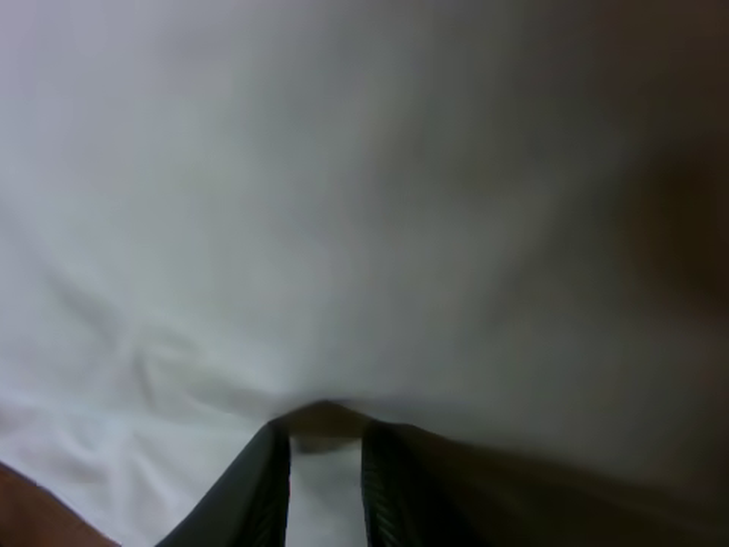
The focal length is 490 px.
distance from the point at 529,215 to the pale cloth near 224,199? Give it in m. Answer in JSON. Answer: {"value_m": 0.066}
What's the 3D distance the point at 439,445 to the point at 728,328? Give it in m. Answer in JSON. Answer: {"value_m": 0.053}
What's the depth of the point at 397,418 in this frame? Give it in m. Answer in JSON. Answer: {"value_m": 0.106}
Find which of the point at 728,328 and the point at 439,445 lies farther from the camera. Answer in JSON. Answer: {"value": "point at 439,445"}
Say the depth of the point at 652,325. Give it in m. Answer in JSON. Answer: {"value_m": 0.081}
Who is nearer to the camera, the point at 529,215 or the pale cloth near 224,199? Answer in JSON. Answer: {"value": "point at 529,215"}
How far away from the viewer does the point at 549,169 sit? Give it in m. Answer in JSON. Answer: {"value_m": 0.080}
